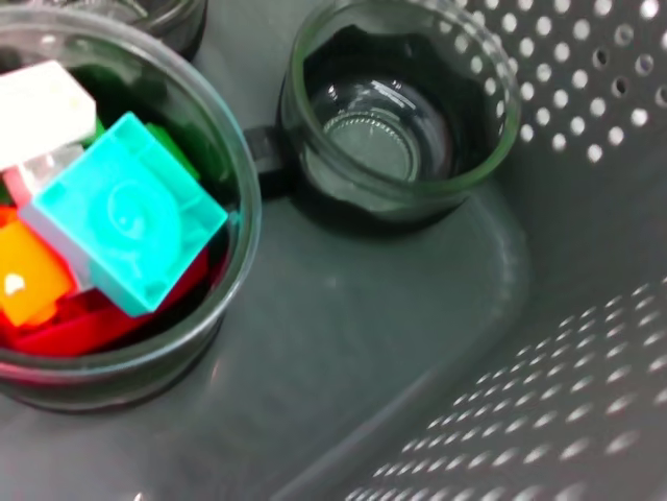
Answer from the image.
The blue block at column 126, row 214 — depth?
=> 137 millimetres
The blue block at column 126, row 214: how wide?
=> 33 millimetres
